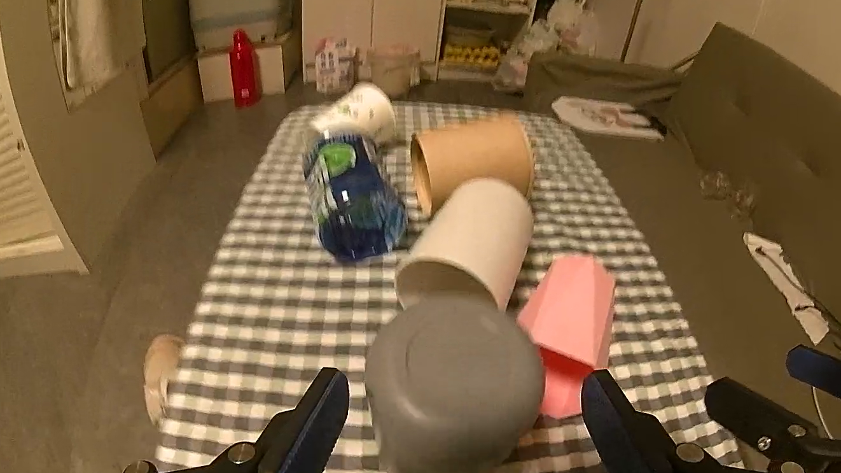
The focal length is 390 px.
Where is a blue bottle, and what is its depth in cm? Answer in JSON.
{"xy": [351, 194], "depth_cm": 25.5}
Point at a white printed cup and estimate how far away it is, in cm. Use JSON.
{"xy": [364, 114], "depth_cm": 36.0}
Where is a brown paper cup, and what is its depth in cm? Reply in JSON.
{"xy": [472, 159], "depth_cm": 29.9}
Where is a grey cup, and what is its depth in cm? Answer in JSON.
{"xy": [454, 395], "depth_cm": 12.7}
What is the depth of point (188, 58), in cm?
134.1
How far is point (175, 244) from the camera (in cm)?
92.0
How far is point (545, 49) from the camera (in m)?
1.767
